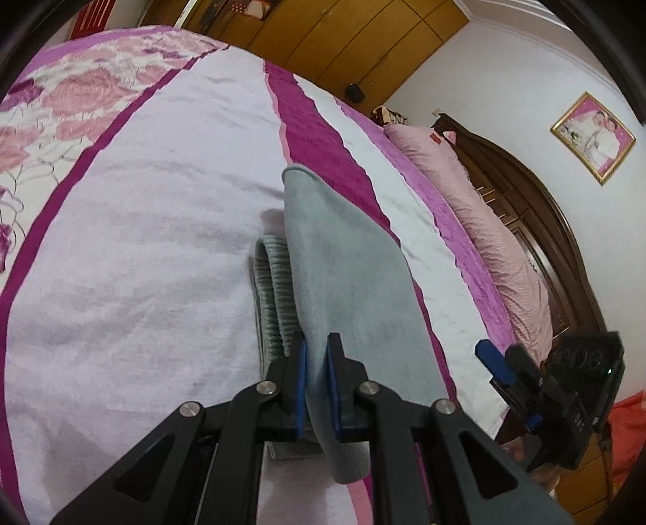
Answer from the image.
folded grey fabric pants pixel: (343, 275)
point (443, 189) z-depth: 1.022 m
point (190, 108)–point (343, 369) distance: 0.324 m
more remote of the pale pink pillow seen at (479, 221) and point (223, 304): The pale pink pillow seen at (479, 221)
